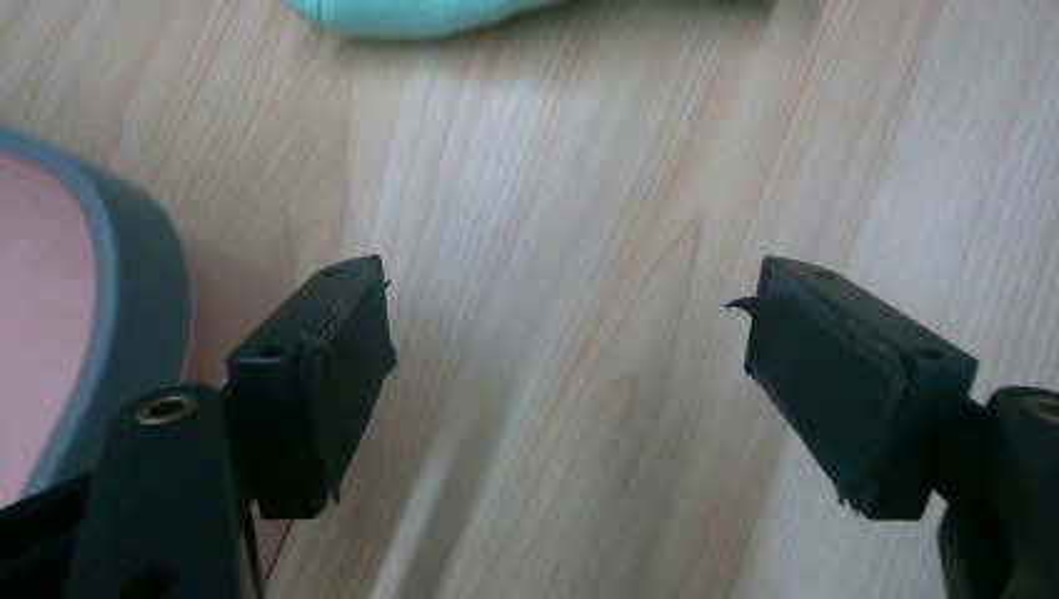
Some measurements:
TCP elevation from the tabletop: 5 centimeters
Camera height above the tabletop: 16 centimeters
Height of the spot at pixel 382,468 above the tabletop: 0 centimeters
